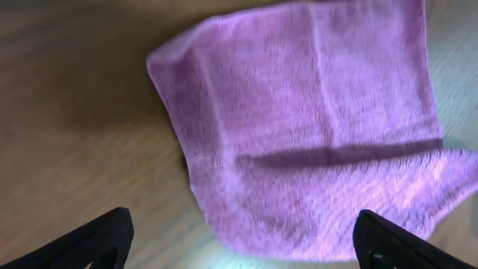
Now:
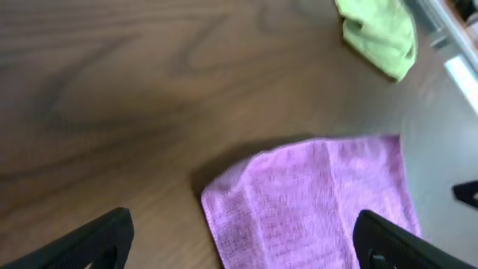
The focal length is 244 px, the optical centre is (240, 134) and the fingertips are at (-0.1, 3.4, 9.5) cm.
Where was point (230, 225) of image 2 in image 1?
[183, 96]
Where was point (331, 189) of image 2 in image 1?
[313, 62]
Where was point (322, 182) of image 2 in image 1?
[301, 55]
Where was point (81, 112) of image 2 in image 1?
out of view
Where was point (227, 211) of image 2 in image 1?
[177, 81]
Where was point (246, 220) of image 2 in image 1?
[198, 90]
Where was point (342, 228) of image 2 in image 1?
[324, 104]
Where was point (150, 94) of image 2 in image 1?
out of view
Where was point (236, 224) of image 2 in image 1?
[188, 95]
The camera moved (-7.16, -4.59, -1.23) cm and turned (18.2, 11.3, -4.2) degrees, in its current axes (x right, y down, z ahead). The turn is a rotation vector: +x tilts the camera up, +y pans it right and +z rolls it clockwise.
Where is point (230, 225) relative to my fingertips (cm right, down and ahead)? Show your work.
In image 1: (183, 96)
Lens distortion: small
Corrected for the turn = (183, 96) rotated by (-18.2, -11.3, 4.2) degrees = (129, 168)
Disparity in x = 129 - 230 = -101 px
Pixels from centre = 129 - 240 = -111 px
Depth = (focal length × move right - pixels from centre × move ahead) / disparity = (244 × (-7.16) - (-111) × (-1.23)) / (-101) = (-1747.04 - 136.53) / (-101) = -1883.57 / (-101) = 18.6 cm
Right of the camera = (x - centre x) × depth / focal length = (230 - 240) × 18.6 / 244 = -0.8 cm
Down from the camera = (y - centre y) × depth / focal length = (225 - 134) × 18.6 / 244 = 6.9 cm
Offset = (right, down, depth) - fingertips = (-0.8, 6.9, 18.6) - (-0.1, 3.4, 9.5) = (-0.7, 3.5, 9.1) cm
If I closed now, would that point be between the fingertips? no
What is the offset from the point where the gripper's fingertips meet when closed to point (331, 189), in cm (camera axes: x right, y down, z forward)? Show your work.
In image 1: (313, 62)
Lens distortion: small
Corrected for the turn = (313, 62) rotated by (-18.2, -11.3, 4.2) degrees = (263, 146)
Disparity in x = 263 - 331 = -68 px
Pixels from centre = 263 - 240 = 23 px
Depth = (focal length × move right - pixels from centre × move ahead) / disparity = (244 × (-7.16) - 23 × (-1.23)) / (-68) = (-1747.04 - (-28.29)) / (-68) = -1718.75 / (-68) = 25.3 cm
Right of the camera ≈ 9.6 cm
Down from the camera ≈ 5.7 cm
Offset = (right, down, depth) - fingertips = (9.6, 5.7, 25.3) - (-0.1, 3.4, 9.5) = (9.7, 2.3, 15.8) cm
If I closed now, would that point be between the fingertips? no
